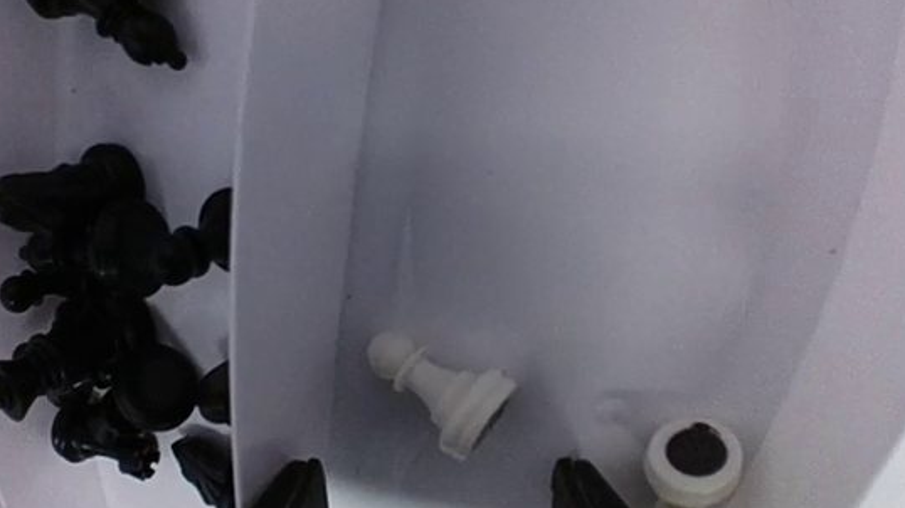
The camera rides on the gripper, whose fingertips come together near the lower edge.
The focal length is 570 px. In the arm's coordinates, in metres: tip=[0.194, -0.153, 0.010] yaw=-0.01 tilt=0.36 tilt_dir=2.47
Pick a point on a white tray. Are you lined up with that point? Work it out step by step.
White tray: pixel (545, 79)
Going straight down, the gripper lands at: (450, 463)
Offset right in the image: about 0.013 m
Offset up in the image: about 0.070 m
Image right, in the arm's axes = (cos(yaw), sin(yaw)) = (cos(-0.01), sin(-0.01)) = (1.000, -0.010)
Image up, in the arm's axes = (-sin(yaw), cos(yaw)) = (0.010, 1.000)
Move = offset right * image right + offset up * image up = 0.013 * (1.000, -0.010) + 0.070 * (0.010, 1.000) = (0.014, 0.070) m
Target = tip + move = (0.194, -0.153) + (0.014, 0.070) = (0.208, -0.083) m
Distance to move = sqrt(0.014^2 + 0.070^2) = 0.071 m
Lined up (within 0.02 m)? 0.071 >= 0.02, so no
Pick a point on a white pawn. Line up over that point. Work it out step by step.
White pawn: pixel (466, 399)
Going straight down, the gripper lands at: (450, 463)
Offset right in the image: about 0.003 m
Offset up in the image: about 0.018 m
Image right, in the arm's axes = (cos(yaw), sin(yaw)) = (cos(-0.01), sin(-0.01)) = (1.000, -0.010)
Image up, in the arm's axes = (-sin(yaw), cos(yaw)) = (0.010, 1.000)
Move = offset right * image right + offset up * image up = 0.003 * (1.000, -0.010) + 0.018 * (0.010, 1.000) = (0.003, 0.018) m
Target = tip + move = (0.194, -0.153) + (0.003, 0.018) = (0.197, -0.135) m
Distance to move = sqrt(0.003^2 + 0.018^2) = 0.018 m
Lined up already (within 0.02 m)? 0.018 < 0.02, so yes
